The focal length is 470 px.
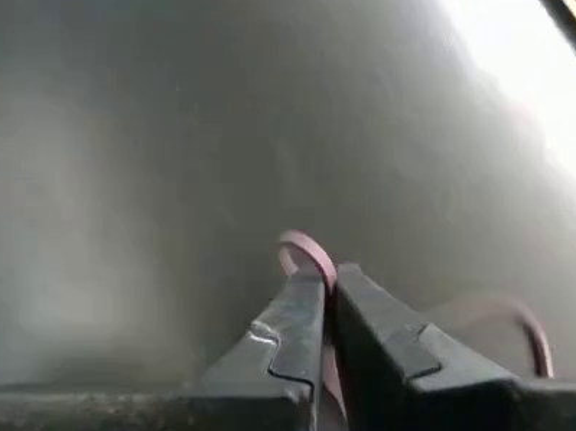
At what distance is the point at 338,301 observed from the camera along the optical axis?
0.297 ft

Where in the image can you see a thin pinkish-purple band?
[309,254]

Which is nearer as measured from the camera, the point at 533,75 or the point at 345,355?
the point at 345,355

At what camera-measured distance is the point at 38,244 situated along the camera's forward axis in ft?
0.49

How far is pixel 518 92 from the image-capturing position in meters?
0.18

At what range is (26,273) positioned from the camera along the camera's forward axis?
0.15 m

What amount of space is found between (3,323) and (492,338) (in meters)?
0.15

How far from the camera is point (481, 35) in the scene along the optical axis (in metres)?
0.18

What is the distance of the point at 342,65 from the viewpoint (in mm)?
174

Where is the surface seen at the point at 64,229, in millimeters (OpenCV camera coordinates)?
(-72, 5, 152)

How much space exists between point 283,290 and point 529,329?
0.10m

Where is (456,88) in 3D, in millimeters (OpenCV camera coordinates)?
(63, -48, 175)

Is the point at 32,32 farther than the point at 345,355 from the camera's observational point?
Yes

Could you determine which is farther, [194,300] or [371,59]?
[371,59]

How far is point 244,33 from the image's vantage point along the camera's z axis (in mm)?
174

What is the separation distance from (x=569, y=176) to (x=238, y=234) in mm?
122

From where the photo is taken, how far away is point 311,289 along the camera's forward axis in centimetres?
8.8

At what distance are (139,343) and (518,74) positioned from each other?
0.17 m
